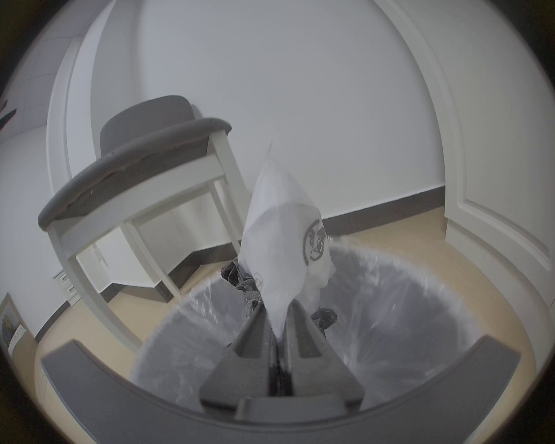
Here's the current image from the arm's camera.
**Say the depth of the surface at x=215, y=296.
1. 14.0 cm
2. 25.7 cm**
1. 14.0 cm

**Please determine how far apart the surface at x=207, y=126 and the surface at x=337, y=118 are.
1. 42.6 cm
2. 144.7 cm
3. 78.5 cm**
1. 42.6 cm

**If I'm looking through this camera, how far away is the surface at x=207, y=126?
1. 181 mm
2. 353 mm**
1. 181 mm

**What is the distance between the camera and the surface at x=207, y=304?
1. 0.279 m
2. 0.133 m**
2. 0.133 m

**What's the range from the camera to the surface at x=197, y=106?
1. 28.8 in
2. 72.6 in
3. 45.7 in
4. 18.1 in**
4. 18.1 in

